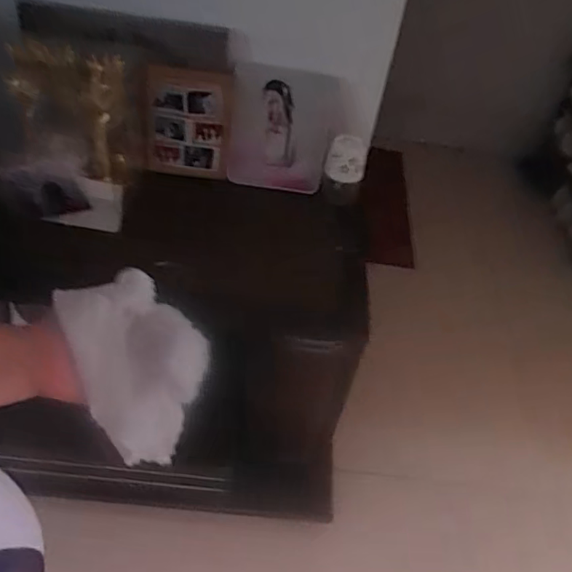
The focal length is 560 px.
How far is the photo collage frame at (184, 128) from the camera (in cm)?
115.0
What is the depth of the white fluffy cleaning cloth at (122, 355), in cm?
53.6
